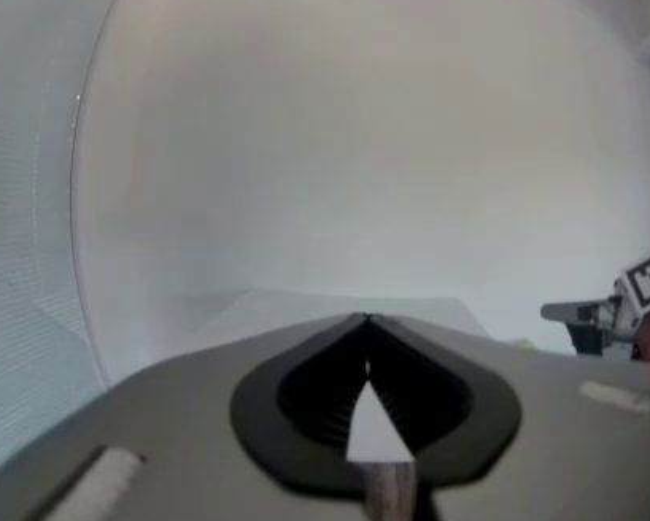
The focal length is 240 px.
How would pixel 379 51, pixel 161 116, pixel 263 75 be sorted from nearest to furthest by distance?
pixel 379 51, pixel 263 75, pixel 161 116

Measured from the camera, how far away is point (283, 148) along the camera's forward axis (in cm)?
75.0

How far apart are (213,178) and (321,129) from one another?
0.440 meters

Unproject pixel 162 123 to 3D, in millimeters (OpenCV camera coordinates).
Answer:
(-698, -526, 811)

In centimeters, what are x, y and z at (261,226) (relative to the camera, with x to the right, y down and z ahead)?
(-22.5, -11.6, 84.0)

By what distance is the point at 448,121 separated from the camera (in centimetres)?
62.1

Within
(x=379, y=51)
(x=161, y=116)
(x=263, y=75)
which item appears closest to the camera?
(x=379, y=51)

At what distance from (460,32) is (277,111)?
72.9 centimetres

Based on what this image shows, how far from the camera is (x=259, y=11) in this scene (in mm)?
618

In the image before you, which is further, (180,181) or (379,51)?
(180,181)

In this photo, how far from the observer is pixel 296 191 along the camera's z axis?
78.2 centimetres

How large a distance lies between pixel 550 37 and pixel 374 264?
3.833 ft

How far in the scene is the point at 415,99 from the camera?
24.48 inches

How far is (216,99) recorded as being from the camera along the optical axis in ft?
2.445

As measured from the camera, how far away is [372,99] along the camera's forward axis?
0.650 m

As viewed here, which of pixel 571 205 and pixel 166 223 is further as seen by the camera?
pixel 166 223

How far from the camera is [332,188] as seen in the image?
0.756m

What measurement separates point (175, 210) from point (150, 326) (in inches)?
24.12

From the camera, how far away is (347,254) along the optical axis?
0.809 meters

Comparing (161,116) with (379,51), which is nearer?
(379,51)

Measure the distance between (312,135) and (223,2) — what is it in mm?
774

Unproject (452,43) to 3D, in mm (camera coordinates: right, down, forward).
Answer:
(424, -734, 532)

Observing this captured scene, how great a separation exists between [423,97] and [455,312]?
70.8 cm
